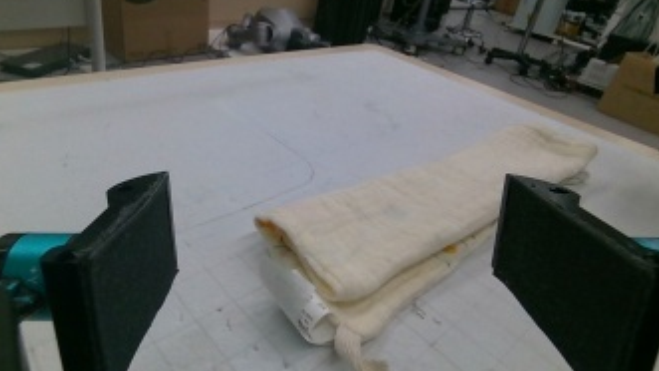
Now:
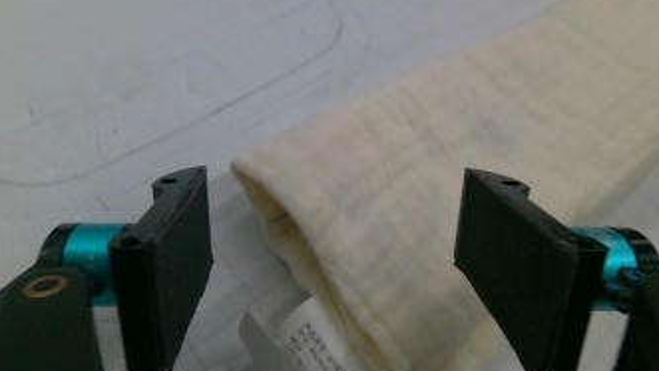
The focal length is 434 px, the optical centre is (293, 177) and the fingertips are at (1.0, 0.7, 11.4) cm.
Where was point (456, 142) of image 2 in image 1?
[373, 214]
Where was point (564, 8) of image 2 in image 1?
[443, 158]
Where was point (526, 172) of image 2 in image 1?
[410, 224]
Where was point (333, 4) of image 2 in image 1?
[309, 163]
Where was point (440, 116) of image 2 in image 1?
[364, 202]
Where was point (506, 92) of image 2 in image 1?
[403, 193]
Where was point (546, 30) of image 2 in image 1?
[429, 167]
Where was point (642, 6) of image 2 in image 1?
[491, 157]
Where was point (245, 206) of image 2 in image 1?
[262, 245]
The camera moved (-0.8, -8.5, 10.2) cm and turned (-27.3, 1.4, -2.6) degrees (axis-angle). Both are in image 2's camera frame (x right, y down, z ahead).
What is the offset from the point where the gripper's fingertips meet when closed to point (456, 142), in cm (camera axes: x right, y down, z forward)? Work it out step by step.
Match in image 1: (373, 214)
Lens distortion: small
Without the rotation = (373, 214) rotated by (27.3, -1.4, 2.6) degrees = (371, 2)
Parallax in y = 2 - 142 = -140 px
Pixels from centre = 2 - 177 = -175 px
Depth = (focal length × move down - pixels from centre × move ahead) / parallax = (434 × (-8.5) - (-175) × 10.2) / (-140) = (-3689 - (-1785)) / (-140) = -1904 / (-140) = 13.6 cm
Right of the camera = (x - centre x) × depth / focal length = (456 - 293) × 13.6 / 434 = 5.1 cm
Down from the camera = (y - centre y) × depth / focal length = (142 - 177) × 13.6 / 434 = -1.1 cm
Offset = (right, down, depth) - fingertips = (5.1, -1.1, 13.6) - (1.0, 0.7, 11.4) = (4.1, -1.8, 2.2) cm
Between the fingers? no
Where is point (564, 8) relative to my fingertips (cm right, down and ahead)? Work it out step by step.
Match in image 1: (443, 158)
Lens distortion: small
Without the rotation = (443, 158) rotated by (27.3, -1.4, 2.6) degrees = (458, -62)
Parallax in x = 458 - 564 = -106 px
Pixels from centre = 458 - 293 = 165 px
Depth = (focal length × move right - pixels from centre × move ahead) / parallax = (434 × (-0.8) - 165 × 10.2) / (-106) = (-347.2 - 1683) / (-106) = -2030.2 / (-106) = 19.2 cm
Right of the camera ≈ 12.2 cm
Down from the camera ≈ -7.6 cm
Offset = (right, down, depth) - fingertips = (12.2, -7.6, 19.2) - (1.0, 0.7, 11.4) = (11.2, -8.3, 7.8) cm
Between the fingers? no
